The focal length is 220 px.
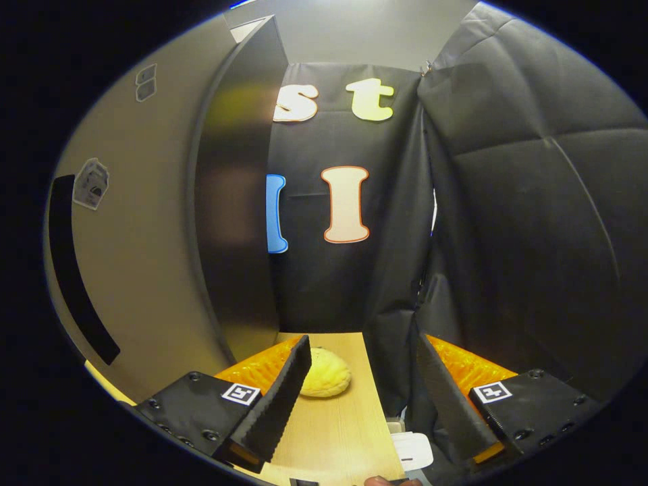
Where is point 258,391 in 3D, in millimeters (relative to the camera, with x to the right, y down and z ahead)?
(-32, 70, 67)

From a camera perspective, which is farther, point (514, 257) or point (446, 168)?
point (446, 168)

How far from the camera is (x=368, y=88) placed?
63.4 centimetres

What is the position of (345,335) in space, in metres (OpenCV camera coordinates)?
(0.063, 0.354, 0.662)

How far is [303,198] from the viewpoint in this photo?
2.207 feet

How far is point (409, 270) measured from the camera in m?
0.690

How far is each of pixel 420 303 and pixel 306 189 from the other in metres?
0.589

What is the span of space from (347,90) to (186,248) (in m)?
0.824

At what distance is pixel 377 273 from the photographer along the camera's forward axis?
72.9 cm

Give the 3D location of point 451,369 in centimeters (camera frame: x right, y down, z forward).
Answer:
(6.1, 7.5, 7.8)

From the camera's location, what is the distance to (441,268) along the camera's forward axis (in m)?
0.630

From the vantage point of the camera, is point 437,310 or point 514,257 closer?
point 514,257

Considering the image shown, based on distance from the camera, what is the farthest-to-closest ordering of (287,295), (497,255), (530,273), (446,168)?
(287,295)
(446,168)
(497,255)
(530,273)

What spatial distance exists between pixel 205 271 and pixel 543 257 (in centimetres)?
48.7

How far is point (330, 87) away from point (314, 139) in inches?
11.70

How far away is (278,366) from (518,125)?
1.536 ft

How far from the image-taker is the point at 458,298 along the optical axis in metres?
0.523

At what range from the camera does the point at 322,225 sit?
688 mm

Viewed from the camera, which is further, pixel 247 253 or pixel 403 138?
pixel 403 138

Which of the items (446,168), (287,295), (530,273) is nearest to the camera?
(530,273)

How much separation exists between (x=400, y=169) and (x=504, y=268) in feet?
1.716

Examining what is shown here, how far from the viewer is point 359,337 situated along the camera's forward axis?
2.114 ft

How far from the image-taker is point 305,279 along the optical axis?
712 mm
